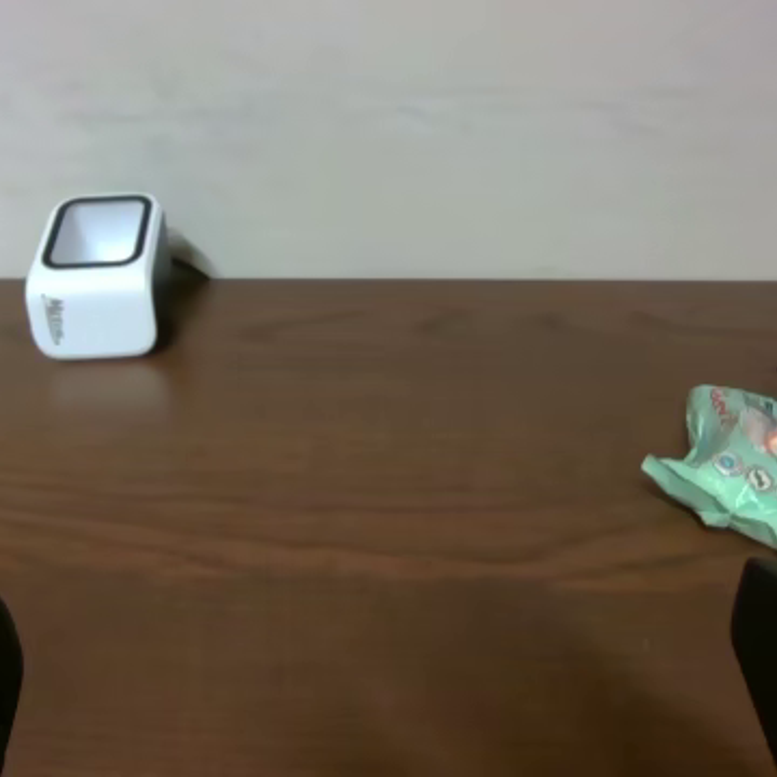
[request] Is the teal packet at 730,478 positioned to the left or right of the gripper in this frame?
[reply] Confirmed: right.
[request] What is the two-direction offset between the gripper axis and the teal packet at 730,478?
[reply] Shift 17.7cm right and 10.7cm down.
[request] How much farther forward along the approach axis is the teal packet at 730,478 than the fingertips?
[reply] That'd be 21.4cm.
